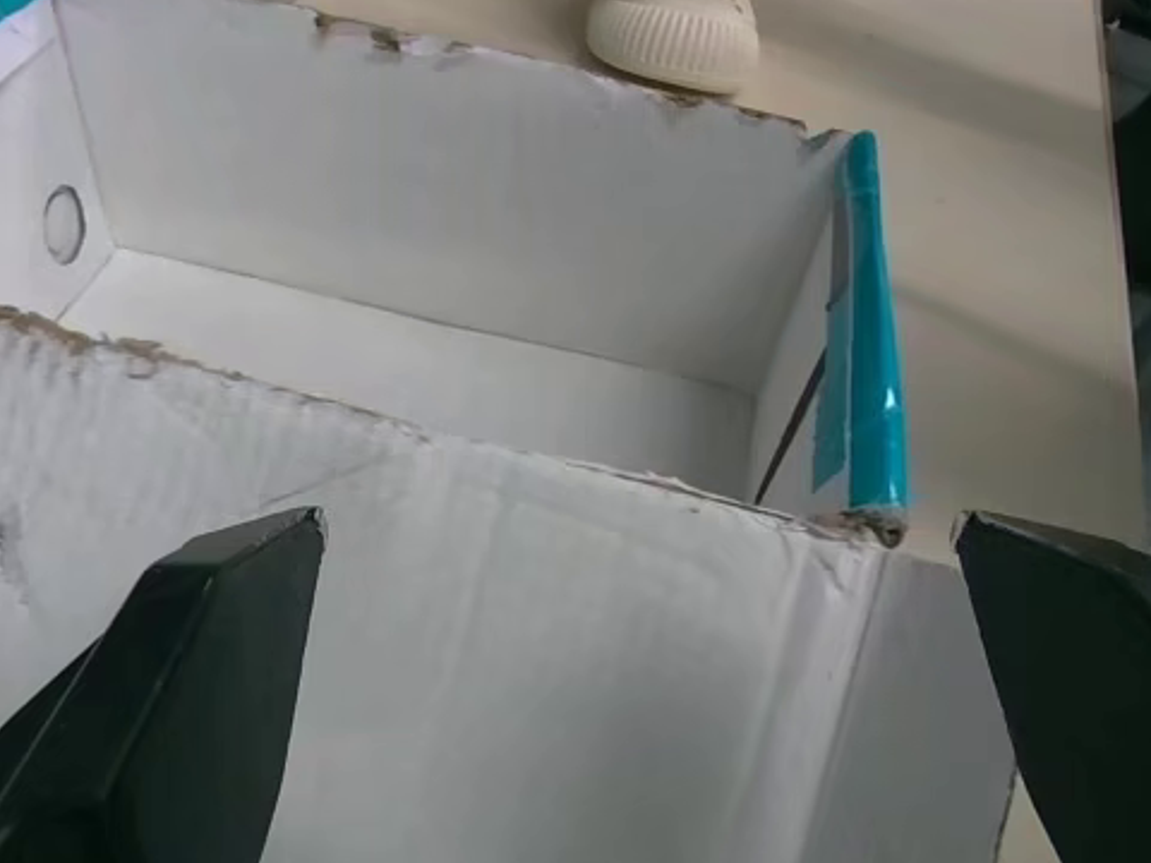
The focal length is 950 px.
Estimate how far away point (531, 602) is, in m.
0.121
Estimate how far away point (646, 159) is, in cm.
21.2
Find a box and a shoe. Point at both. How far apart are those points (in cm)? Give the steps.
Box: at (643, 732), depth ~ 12.1 cm
Shoe: at (670, 15), depth ~ 39.4 cm
Difference in the image plane ~ 23.5 cm
Depth difference = 39.4 - 12.1 = 27.3 cm
Total distance = sqrt(difference in the image plane**2 + depth difference**2) = sqrt(23.5**2 + 27.3**2) = 36.0 cm
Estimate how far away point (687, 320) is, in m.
0.238
